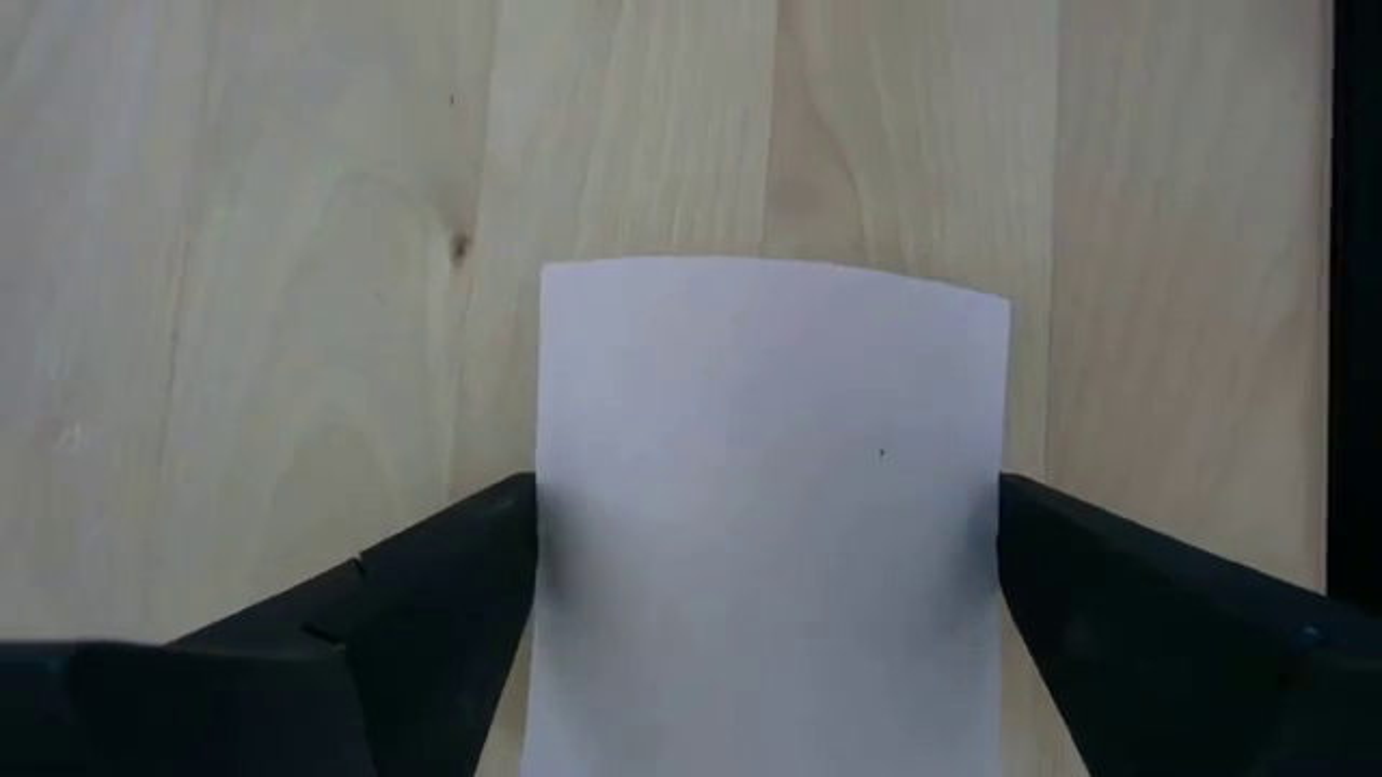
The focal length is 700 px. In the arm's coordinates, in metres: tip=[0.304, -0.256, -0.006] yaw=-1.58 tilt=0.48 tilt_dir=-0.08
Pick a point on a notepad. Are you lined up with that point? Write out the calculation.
Notepad: at (771, 411)
Going straight down, the gripper lands at: (761, 517)
Gap right in the picture ≈ 0.000 m
Gap up in the picture ≈ 0.015 m
Picture right, in the arm's axes = (cos(yaw), sin(yaw)) = (cos(-1.58), sin(-1.58)) = (-0.009, -1.000)
Picture up, in the arm's axes = (-sin(yaw), cos(yaw)) = (1.000, -0.009)
Move = gap right × picture right + gap up × picture up = 0.000 × (-0.009, -1.000) + 0.015 × (1.000, -0.009) = (0.015, 0.000) m
Target = tip + move = (0.304, -0.256) + (0.015, 0.000) = (0.319, -0.256) m
Length of the move = √(0.015² + 0.000²) = 0.015 m
Lined up (within 0.02 m)? 0.015 < 0.02, so yes
